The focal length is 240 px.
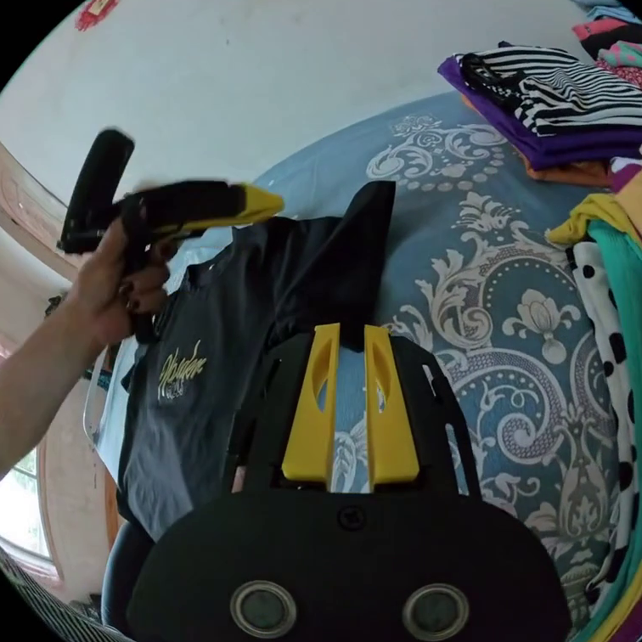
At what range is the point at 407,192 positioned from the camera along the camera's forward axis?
1.017 ft

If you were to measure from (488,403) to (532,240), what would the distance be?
0.17 meters

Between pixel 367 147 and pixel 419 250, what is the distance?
0.38 m

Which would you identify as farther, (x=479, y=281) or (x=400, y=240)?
(x=400, y=240)

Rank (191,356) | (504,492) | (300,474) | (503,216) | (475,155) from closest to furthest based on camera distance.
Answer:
(300,474) < (504,492) < (503,216) < (475,155) < (191,356)

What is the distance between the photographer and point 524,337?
0.484 ft

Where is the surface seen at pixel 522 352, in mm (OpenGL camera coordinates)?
(158, -23, -144)

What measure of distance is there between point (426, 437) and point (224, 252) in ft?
2.03

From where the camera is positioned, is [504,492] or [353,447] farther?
[353,447]

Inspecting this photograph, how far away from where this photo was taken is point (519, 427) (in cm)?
12.3

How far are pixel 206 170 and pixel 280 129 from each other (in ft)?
1.12

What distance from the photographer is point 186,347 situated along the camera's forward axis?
0.48 meters

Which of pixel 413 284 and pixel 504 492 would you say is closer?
pixel 504 492

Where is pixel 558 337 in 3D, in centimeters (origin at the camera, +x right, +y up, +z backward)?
(18.7, -1.0, -12.9)

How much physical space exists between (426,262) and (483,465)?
0.20m

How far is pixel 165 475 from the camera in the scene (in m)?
0.34

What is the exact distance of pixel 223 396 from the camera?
0.32 meters

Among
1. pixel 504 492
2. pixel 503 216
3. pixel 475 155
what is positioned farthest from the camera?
pixel 475 155

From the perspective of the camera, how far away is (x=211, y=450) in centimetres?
28.1

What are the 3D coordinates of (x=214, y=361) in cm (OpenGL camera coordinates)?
(-18.0, -6.5, -37.9)

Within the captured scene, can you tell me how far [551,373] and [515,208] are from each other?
0.630ft

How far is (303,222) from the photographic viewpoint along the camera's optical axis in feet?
1.36

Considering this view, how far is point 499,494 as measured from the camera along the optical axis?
109mm
